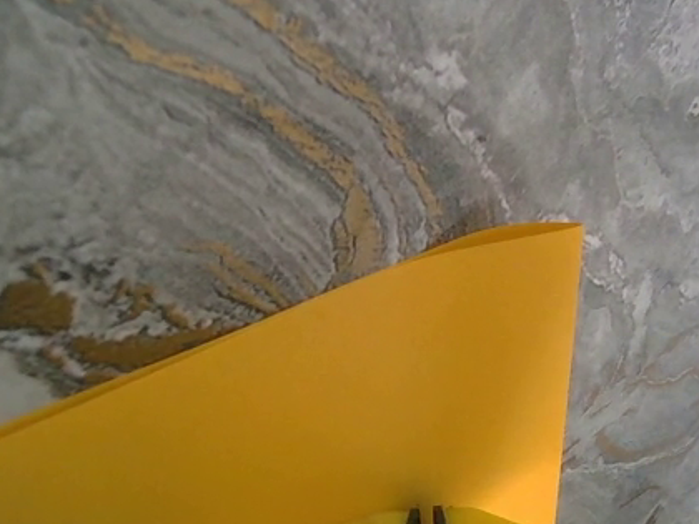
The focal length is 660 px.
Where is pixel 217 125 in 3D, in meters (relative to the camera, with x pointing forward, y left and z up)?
(0.058, 0.011, 0.012)

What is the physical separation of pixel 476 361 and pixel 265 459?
0.032 metres

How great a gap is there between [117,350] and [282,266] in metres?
0.017

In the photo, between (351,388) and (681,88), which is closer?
(351,388)

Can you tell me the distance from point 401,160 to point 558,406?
0.054m

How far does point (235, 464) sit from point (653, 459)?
0.109m

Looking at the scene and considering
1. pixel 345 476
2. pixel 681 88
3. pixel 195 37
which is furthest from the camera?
pixel 681 88

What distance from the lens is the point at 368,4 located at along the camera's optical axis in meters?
0.063

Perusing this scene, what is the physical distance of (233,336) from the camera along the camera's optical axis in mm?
64

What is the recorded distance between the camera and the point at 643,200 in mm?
103

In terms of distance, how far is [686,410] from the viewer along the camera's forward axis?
14.2cm

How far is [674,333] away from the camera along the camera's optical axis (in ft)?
0.411

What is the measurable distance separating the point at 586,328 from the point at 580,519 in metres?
0.047

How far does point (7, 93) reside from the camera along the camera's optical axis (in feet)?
0.159

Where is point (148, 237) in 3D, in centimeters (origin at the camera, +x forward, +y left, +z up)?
(5.7, 1.7, 0.2)

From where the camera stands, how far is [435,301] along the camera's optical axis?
79mm

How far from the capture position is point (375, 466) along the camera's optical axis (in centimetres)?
8.0

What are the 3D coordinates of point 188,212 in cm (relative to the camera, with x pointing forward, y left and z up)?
(5.9, 1.4, 0.4)

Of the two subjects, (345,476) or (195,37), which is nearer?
(195,37)

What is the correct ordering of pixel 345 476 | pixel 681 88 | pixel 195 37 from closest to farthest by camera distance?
pixel 195 37
pixel 345 476
pixel 681 88

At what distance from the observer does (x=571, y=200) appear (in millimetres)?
91

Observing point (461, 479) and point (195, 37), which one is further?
point (461, 479)
